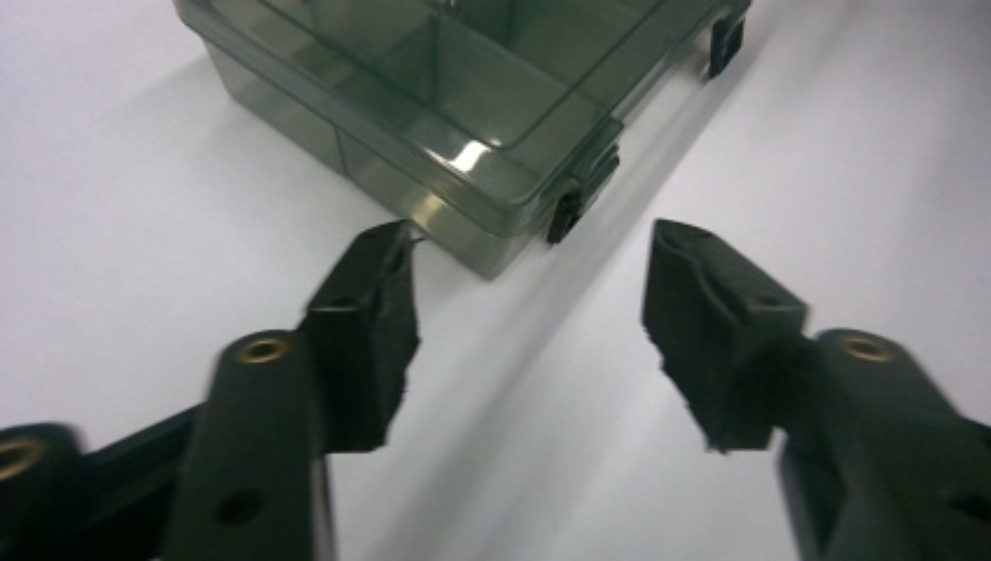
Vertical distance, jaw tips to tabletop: 54 millimeters
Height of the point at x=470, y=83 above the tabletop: 25 millimeters
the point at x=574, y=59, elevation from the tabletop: 18 millimeters
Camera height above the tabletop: 145 millimeters
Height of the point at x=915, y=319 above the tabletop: 0 millimeters
